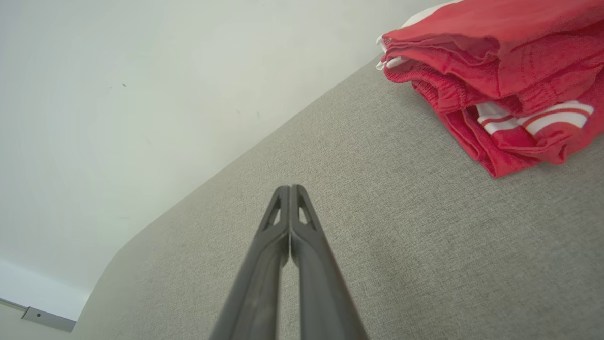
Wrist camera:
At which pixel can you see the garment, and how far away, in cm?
(512, 71), 14.5 centimetres

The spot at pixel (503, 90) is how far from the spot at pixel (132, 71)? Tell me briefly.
About 65.6 centimetres, straight-line.

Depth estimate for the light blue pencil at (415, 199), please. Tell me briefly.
I can't find the light blue pencil in this picture.

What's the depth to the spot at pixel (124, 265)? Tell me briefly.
That's 48.4 centimetres.

